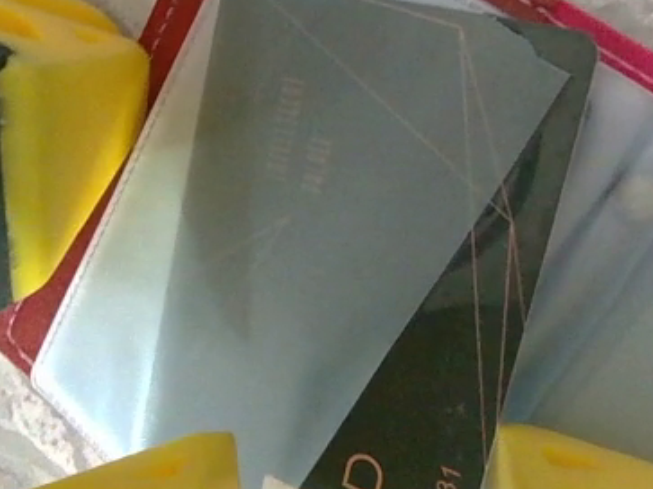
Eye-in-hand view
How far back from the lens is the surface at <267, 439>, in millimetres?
108 millimetres
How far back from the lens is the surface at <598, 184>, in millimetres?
91 millimetres
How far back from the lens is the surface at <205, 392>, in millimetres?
114 millimetres
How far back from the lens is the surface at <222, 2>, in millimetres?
104 millimetres
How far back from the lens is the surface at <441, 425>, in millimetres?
94 millimetres
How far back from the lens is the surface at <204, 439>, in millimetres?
90 millimetres
